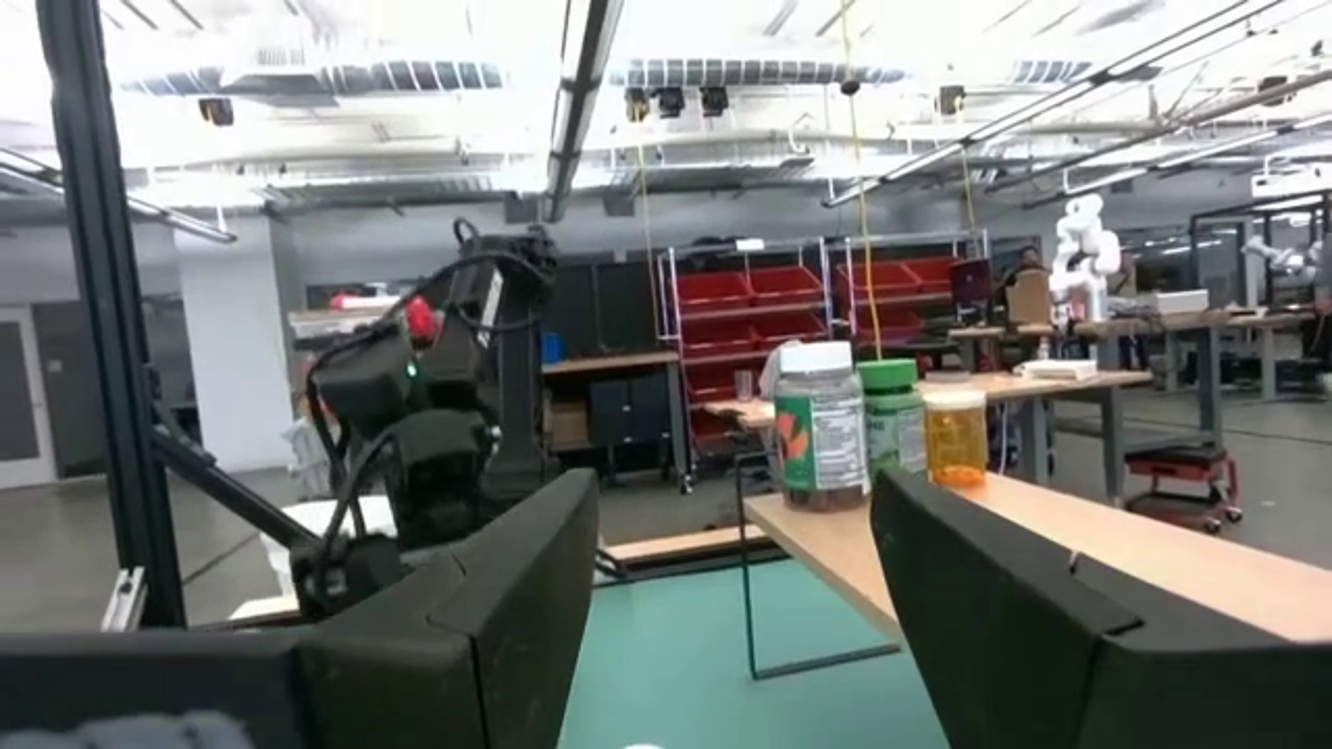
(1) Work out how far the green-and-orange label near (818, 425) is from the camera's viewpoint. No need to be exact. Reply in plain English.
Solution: It's 0.46 m away.
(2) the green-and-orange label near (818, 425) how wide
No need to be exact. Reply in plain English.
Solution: 0.06 m, roughly.
